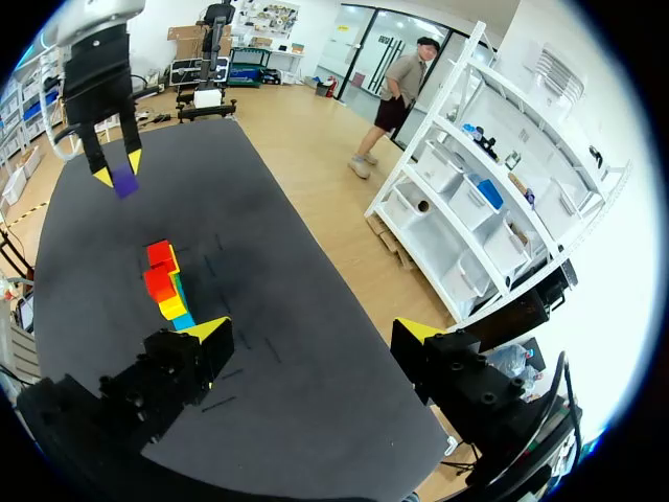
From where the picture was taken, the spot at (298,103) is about 110.3 in away.
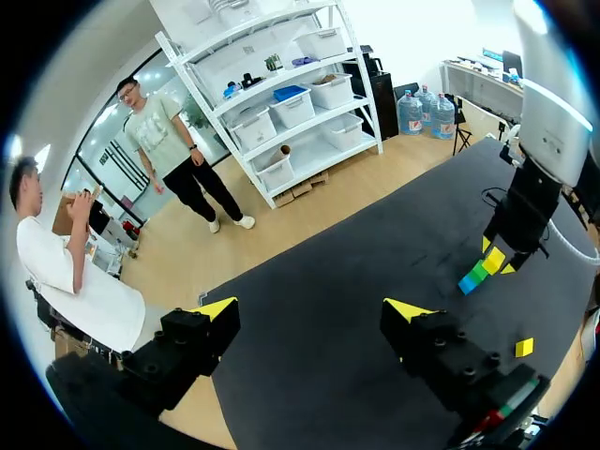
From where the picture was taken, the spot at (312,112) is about 49.0 in away.
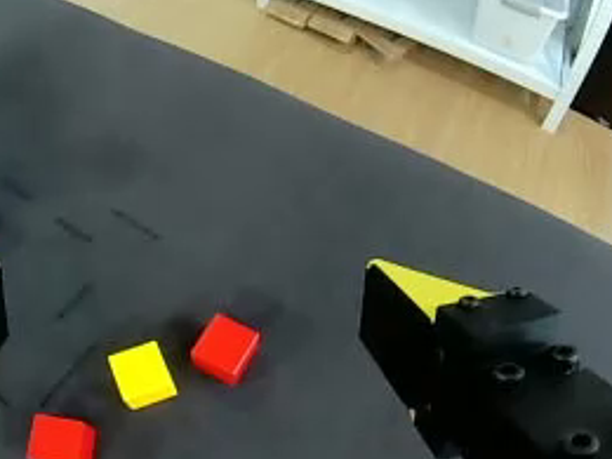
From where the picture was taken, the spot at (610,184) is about 54.2 in away.
